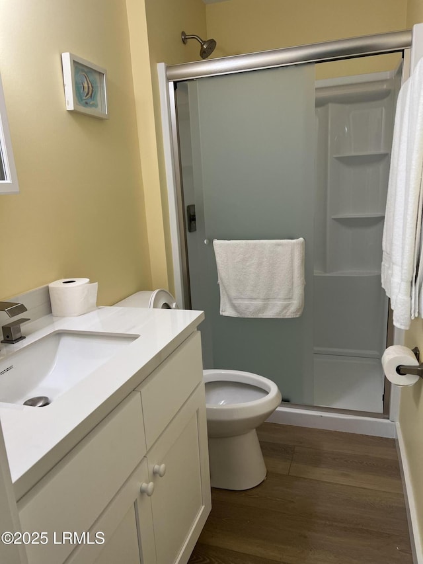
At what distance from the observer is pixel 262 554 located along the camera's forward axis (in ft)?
4.84

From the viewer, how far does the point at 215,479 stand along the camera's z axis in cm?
180

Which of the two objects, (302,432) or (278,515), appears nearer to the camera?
(278,515)

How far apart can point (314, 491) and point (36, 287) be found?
53.4 inches

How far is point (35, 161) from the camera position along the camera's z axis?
1.37 metres

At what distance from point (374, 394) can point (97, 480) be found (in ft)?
6.29

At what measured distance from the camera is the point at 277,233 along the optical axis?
6.77 ft

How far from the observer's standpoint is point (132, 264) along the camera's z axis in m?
1.98

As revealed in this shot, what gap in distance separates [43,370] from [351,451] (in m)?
1.47

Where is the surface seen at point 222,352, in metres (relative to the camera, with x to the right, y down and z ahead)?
(0.06, 0.38, 2.33)

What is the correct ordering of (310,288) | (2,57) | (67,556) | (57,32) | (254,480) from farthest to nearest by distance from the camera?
(310,288) > (254,480) > (57,32) > (2,57) > (67,556)

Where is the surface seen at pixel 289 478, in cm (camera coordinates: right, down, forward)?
(34, 85, 183)

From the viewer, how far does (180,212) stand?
217 centimetres

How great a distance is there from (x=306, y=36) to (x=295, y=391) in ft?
6.79

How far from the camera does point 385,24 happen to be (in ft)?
7.86

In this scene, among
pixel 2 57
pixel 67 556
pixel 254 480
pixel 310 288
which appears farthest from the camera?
pixel 310 288

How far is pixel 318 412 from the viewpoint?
7.16 feet

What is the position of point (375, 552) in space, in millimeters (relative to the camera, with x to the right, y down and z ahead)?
(563, 926, 1456)

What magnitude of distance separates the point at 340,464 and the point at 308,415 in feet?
1.06

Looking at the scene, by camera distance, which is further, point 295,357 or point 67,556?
point 295,357

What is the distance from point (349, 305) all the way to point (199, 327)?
1.16 metres

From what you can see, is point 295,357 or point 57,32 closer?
point 57,32

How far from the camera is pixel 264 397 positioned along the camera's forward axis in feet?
5.79
